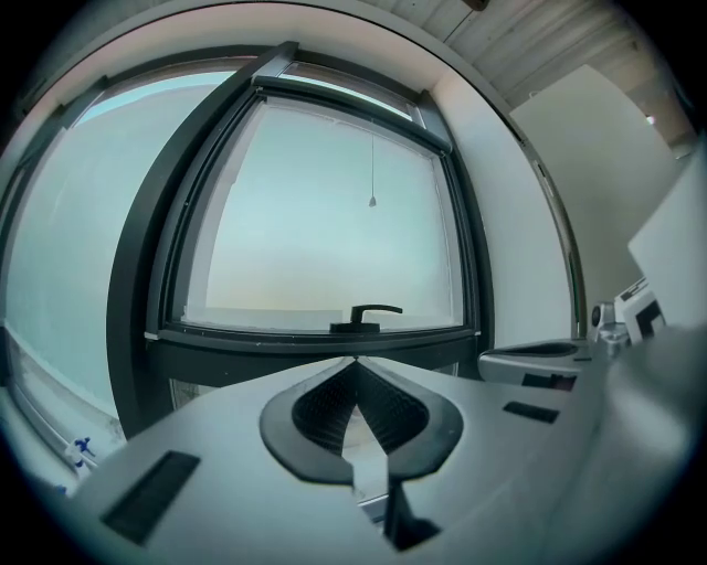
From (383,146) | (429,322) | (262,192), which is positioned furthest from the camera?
(383,146)

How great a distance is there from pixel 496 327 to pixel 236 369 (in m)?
0.710

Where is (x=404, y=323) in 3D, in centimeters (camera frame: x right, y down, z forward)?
(14.4, 12.3, 45.4)

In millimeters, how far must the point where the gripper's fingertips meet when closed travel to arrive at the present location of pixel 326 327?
275

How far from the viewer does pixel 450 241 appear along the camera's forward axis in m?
0.569

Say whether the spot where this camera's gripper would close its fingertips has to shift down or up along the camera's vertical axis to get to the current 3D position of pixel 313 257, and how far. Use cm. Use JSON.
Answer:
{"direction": "up", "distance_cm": 10.8}

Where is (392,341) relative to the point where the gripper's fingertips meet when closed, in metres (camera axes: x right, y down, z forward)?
(0.076, 0.080, 0.239)

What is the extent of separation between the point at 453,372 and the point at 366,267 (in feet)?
1.638

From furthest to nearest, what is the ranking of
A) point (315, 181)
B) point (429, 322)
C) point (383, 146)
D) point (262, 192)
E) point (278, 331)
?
point (383, 146) > point (429, 322) > point (315, 181) > point (262, 192) > point (278, 331)

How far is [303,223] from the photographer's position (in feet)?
1.286

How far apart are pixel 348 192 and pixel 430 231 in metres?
0.319

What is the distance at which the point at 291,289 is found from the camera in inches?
14.06

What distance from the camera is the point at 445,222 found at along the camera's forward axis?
0.589 m

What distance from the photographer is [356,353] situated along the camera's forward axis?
0.317 metres

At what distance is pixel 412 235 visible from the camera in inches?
20.53

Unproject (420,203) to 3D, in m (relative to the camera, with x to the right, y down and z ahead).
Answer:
(0.247, -0.289, 0.568)

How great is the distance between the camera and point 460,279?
521mm

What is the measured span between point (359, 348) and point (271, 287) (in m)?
0.228

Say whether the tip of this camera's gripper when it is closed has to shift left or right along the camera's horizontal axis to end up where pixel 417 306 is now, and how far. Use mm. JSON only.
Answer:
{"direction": "right", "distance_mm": 180}

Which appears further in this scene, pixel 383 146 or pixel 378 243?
pixel 383 146

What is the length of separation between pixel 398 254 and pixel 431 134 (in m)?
0.580

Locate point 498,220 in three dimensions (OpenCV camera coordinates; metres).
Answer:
(0.506, -0.213, 0.458)

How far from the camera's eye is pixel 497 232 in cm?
46.5

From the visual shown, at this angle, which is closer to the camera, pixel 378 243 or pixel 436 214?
pixel 378 243

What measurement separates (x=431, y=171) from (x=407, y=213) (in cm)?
34.2

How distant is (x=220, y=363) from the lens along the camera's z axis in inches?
8.97
